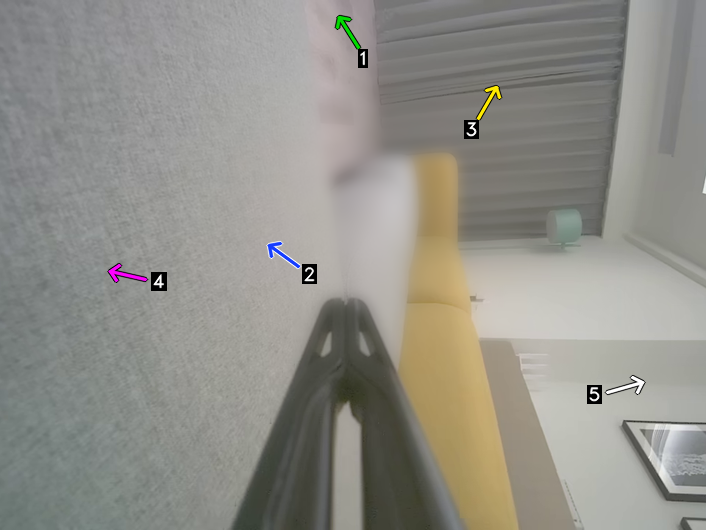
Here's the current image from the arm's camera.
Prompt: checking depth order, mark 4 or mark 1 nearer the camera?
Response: Mark 4.

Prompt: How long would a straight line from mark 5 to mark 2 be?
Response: 2.41 m.

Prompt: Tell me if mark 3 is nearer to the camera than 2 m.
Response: No.

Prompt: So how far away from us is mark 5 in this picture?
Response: 1.90 m.

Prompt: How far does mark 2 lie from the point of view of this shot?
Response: 0.22 m.

